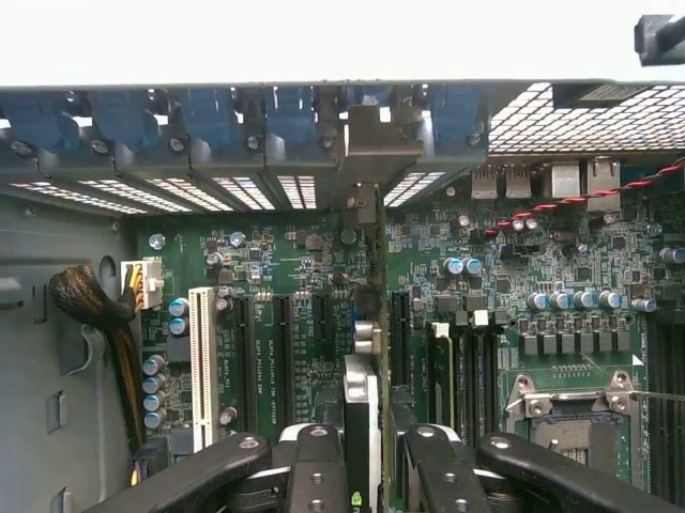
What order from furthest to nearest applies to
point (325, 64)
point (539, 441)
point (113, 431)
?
1. point (539, 441)
2. point (113, 431)
3. point (325, 64)

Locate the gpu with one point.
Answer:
[364,395]

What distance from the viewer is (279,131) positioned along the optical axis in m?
0.107

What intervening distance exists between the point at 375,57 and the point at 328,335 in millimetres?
163

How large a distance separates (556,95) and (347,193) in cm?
8.3

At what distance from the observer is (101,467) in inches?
7.47

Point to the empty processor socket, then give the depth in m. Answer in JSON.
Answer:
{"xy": [567, 413], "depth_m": 0.228}

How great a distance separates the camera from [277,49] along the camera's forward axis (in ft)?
0.241

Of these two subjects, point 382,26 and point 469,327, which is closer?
point 382,26

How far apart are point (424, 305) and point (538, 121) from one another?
0.360 ft

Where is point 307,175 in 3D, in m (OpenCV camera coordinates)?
(-0.010, -0.026, 0.129)

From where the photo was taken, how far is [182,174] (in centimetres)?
12.3

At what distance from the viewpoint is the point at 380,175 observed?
135 mm

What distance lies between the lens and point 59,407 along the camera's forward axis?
0.163 metres

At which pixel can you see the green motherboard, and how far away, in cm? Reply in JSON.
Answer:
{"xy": [515, 278], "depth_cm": 22.9}

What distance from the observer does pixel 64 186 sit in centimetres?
13.0

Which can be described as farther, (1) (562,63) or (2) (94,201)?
(2) (94,201)

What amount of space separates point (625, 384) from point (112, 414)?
0.882ft

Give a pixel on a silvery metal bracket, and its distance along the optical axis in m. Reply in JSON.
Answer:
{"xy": [377, 150], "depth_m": 0.116}

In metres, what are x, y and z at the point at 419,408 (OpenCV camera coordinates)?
(0.042, 0.079, 0.225)

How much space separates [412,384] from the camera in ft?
0.738
